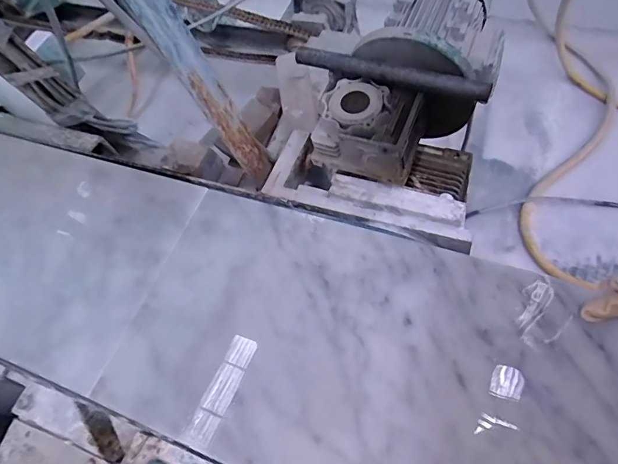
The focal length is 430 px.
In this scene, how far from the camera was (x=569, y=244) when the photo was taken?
1232 millimetres

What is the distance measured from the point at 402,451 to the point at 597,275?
3.425ft

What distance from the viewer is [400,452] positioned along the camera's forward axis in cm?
44.2

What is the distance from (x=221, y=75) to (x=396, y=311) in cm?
140.3

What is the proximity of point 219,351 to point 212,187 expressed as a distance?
24.2cm

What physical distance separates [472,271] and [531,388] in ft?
0.451

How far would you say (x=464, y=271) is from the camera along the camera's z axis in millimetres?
494

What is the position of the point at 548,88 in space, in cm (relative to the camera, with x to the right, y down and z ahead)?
(88.9, -53.2, 149.9)

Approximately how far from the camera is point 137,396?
0.545 metres

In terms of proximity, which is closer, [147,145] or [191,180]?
[191,180]

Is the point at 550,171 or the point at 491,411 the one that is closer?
the point at 491,411

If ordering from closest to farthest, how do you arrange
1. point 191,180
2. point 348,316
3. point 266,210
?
point 348,316
point 266,210
point 191,180

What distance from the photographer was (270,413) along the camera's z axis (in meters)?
0.499

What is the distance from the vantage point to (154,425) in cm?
52.6

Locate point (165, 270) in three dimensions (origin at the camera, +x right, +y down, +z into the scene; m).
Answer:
(-0.190, 0.052, 0.618)

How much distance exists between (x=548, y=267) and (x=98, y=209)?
3.831 feet

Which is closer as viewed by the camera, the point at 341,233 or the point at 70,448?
the point at 341,233

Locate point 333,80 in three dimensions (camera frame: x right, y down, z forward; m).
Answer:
(0.037, -0.215, 0.612)

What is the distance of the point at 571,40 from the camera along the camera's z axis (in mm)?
1641

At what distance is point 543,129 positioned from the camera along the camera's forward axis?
143.1 centimetres

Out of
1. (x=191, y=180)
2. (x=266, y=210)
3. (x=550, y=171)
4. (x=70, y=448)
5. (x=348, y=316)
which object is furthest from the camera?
(x=550, y=171)

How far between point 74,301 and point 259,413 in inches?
12.14

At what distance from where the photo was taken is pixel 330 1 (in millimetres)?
1397
